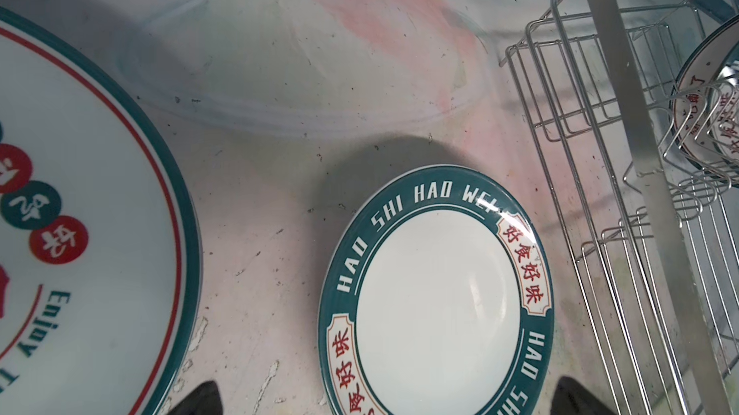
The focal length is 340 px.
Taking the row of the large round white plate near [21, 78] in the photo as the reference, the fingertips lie below it.
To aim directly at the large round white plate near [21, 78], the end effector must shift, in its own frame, up.
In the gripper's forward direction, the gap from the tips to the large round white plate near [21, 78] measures 80 mm.
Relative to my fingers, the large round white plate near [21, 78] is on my left.
